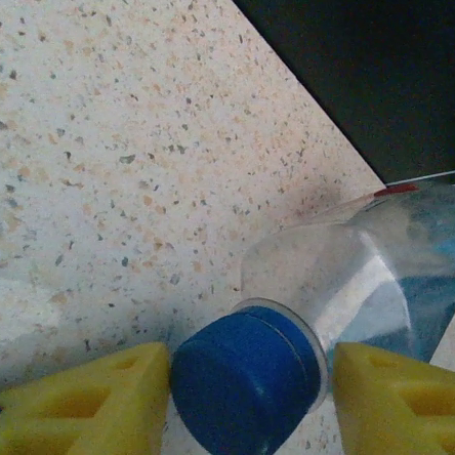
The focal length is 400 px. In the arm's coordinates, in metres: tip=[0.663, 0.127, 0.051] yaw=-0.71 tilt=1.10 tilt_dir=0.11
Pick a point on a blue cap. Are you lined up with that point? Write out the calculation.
Blue cap: at (243, 378)
Where the gripper would land if lowered straight down: (250, 362)
Offset right in the picture: about -0.014 m
Offset up in the picture: about -0.001 m
Picture right, in the arm's axes = (cos(yaw), sin(yaw)) = (cos(-0.71), sin(-0.71)) = (0.758, -0.652)
Picture up, in the arm's axes = (-sin(yaw), cos(yaw)) = (0.652, 0.758)
Move = offset right * picture right + offset up * picture up = -0.014 * (0.758, -0.652) + (-0.001) * (0.652, 0.758) = (-0.011, 0.008) m
New position = tip + move = (0.663, 0.127) + (-0.011, 0.008) = (0.652, 0.135) m
Length of the move = sqrt((-0.011)^2 + 0.008^2) = 0.014 m
Lined up (within 0.02 m)? 0.014 < 0.02, so yes
